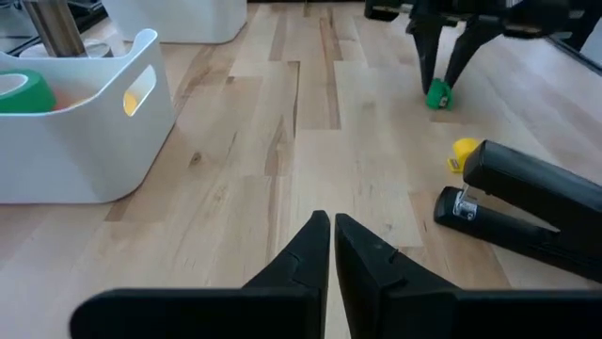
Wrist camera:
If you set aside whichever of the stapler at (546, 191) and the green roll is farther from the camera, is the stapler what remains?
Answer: yes
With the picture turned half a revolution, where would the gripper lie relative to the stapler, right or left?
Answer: right
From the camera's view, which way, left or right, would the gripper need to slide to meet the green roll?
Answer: left
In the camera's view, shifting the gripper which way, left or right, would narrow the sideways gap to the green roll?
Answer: left
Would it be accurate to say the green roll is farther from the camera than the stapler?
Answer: yes
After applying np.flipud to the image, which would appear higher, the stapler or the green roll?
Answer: the stapler
